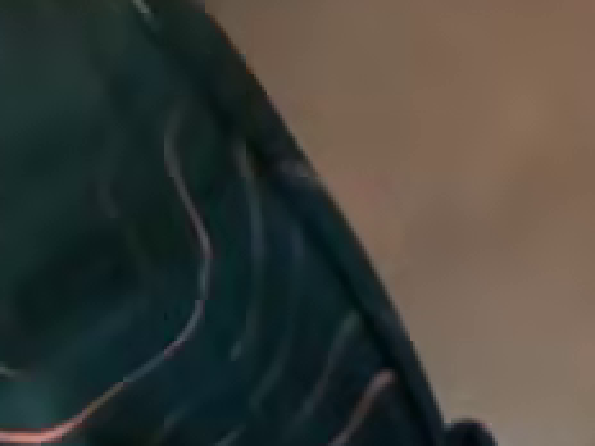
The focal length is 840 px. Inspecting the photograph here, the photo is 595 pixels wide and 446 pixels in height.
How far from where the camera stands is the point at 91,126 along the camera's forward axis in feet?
1.258

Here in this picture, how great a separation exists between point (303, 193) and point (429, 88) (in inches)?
2.87

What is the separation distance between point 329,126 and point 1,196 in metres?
0.146

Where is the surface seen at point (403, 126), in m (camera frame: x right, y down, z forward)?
(0.049, -0.042, 0.374)

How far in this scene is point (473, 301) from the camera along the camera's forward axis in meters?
0.365

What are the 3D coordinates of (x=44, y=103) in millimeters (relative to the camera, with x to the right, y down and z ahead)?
(-108, -51, 385)

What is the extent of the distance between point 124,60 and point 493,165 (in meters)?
0.170

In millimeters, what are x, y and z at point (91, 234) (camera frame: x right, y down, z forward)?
(-88, 6, 376)

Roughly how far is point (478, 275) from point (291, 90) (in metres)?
0.117

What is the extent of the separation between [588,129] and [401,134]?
3.27 inches

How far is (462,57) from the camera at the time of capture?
372mm

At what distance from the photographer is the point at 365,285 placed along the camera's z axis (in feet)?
1.214

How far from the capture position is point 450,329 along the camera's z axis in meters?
0.365

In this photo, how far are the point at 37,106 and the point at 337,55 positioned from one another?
0.133 meters

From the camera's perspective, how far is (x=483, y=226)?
0.366 meters

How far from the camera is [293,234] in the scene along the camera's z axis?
1.216 feet

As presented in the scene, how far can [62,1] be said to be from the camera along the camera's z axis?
1.293 ft

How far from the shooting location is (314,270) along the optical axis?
1.204 ft
